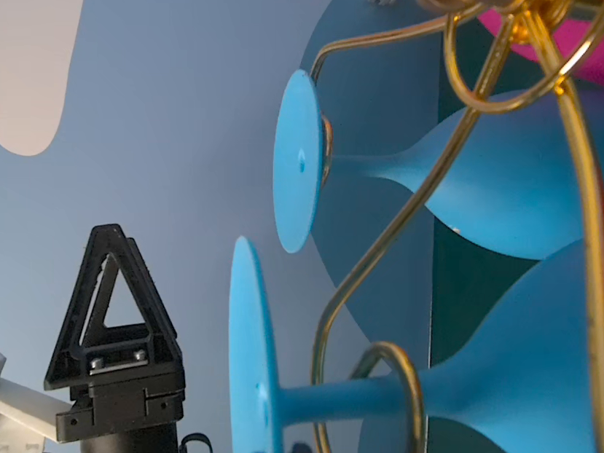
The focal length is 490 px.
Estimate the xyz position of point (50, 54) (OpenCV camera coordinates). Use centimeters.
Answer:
(-31.7, -20.3, 58.6)

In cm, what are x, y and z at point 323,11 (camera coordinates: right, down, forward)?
(2.9, -30.1, 71.7)

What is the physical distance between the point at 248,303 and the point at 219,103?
1.909 ft

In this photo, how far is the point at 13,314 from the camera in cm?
56.1

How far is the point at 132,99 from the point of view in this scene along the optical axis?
61.8cm

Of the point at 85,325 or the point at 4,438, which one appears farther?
the point at 4,438

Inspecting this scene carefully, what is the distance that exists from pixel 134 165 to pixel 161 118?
0.225ft

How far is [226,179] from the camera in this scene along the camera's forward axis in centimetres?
65.7

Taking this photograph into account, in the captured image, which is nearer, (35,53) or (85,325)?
(85,325)

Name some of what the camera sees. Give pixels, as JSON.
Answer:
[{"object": "gold hook", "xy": [369, 432]}]

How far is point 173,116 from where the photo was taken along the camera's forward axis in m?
0.636

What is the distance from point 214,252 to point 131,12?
1.041ft

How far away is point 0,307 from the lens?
55.7 cm

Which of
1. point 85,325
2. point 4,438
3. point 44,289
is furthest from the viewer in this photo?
point 44,289

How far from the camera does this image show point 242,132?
0.667 m

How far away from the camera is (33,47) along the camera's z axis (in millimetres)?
580

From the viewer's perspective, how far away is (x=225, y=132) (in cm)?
65.9

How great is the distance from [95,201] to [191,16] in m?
0.268
